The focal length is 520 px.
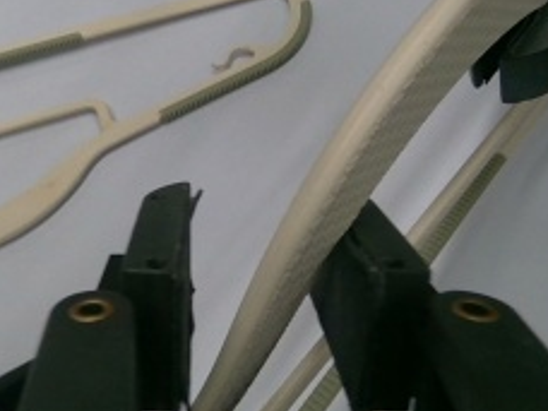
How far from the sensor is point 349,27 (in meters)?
0.305

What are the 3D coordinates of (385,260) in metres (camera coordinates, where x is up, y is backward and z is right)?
(-0.008, -0.077, 0.015)

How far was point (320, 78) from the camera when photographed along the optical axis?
11.09 inches

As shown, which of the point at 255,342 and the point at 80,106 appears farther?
the point at 80,106

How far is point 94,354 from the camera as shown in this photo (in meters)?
0.060

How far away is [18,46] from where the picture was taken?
0.273 m

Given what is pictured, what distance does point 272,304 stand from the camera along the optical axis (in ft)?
0.257

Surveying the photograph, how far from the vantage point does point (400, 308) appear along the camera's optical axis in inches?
2.92

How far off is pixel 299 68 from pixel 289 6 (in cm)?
5.2

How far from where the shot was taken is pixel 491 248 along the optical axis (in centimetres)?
23.2

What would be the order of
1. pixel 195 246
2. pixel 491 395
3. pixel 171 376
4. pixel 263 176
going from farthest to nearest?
1. pixel 263 176
2. pixel 195 246
3. pixel 171 376
4. pixel 491 395

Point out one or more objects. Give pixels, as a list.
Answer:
- cream plastic hanger (364, 150)

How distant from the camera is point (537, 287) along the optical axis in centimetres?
22.4

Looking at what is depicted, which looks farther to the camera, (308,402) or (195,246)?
(195,246)

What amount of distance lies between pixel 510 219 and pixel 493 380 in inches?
7.78

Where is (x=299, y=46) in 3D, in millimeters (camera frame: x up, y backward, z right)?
(88, -292, 13)

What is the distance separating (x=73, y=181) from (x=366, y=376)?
19.3 centimetres

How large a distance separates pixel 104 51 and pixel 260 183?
0.125m
